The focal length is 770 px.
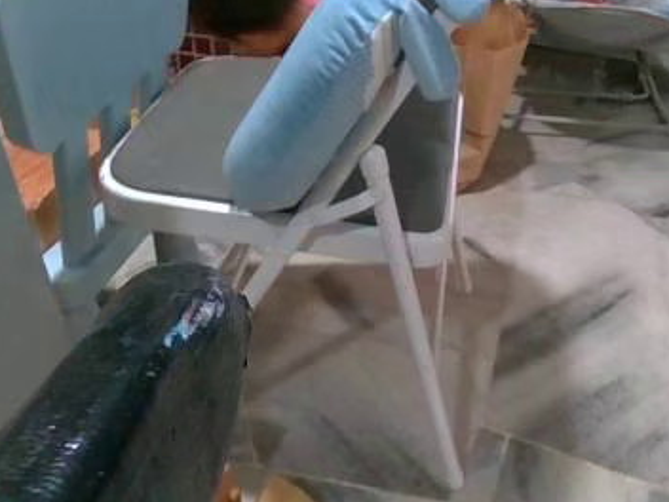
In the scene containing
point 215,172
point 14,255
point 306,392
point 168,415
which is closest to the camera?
point 168,415

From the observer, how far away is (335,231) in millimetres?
776

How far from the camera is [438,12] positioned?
60.7 centimetres

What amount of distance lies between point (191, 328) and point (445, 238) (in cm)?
72.6

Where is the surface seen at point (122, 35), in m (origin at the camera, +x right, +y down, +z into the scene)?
(-0.223, -0.230, 0.864)

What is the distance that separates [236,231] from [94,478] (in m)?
0.73

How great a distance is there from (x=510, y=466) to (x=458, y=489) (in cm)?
8.1

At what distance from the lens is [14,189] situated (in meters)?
0.61

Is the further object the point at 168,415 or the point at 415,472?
the point at 415,472

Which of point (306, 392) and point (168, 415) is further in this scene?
point (306, 392)

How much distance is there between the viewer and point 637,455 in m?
1.02

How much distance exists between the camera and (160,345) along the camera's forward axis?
7.8 cm

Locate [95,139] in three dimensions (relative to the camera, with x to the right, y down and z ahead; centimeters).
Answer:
(-25.7, -12.1, 88.7)

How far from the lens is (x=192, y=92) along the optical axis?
986mm

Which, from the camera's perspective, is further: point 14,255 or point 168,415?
point 14,255

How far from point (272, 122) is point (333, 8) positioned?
0.347 feet

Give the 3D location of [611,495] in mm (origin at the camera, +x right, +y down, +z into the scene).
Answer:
(362, 321, 971)

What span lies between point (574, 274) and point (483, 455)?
0.45 metres

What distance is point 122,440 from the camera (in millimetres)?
67

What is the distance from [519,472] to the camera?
100.5cm

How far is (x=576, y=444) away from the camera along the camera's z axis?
3.406 ft

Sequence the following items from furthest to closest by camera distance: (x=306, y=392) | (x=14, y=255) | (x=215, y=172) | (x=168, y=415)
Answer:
(x=306, y=392), (x=215, y=172), (x=14, y=255), (x=168, y=415)

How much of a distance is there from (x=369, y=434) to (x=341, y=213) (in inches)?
17.63
